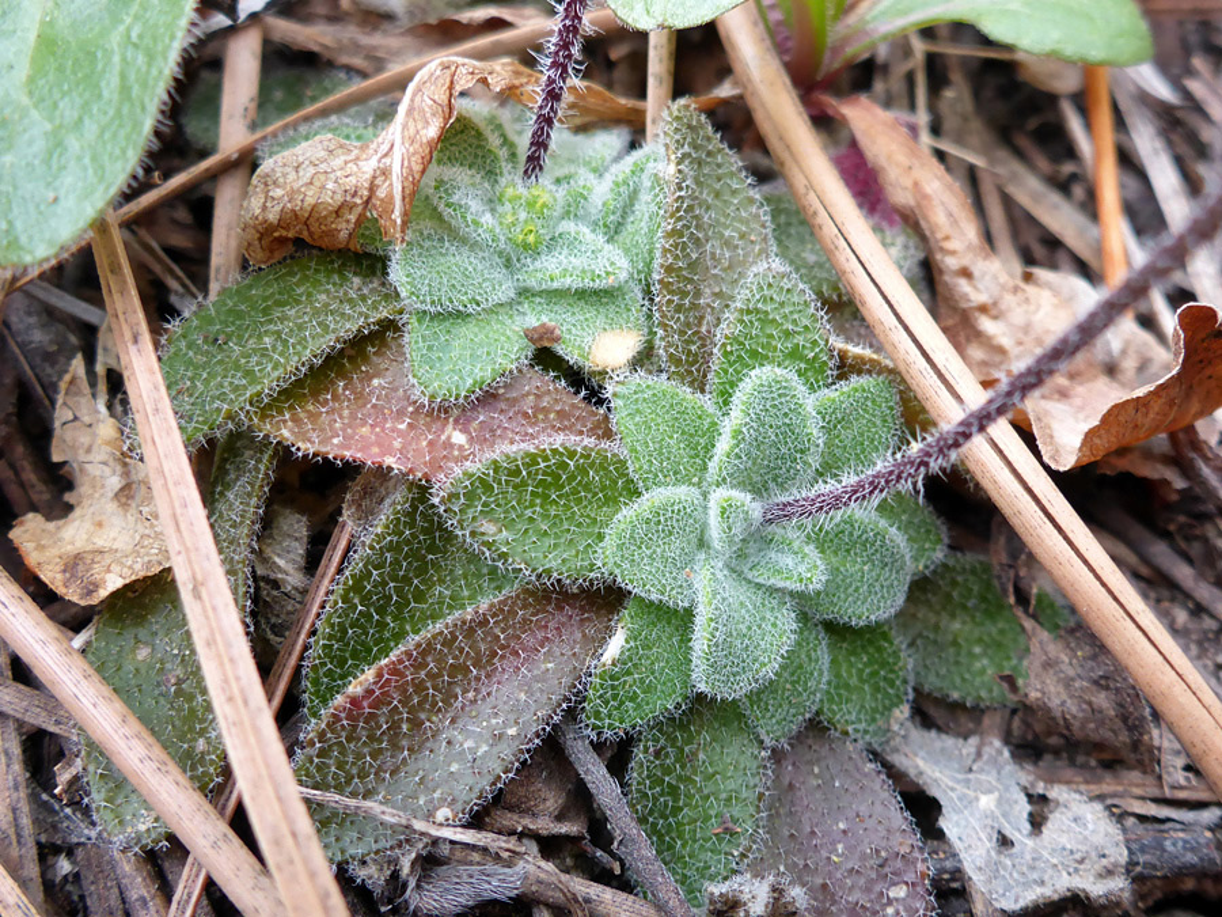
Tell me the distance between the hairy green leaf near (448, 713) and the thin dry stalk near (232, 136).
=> 0.02 metres
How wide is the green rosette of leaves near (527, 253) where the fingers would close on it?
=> 0.01 metres
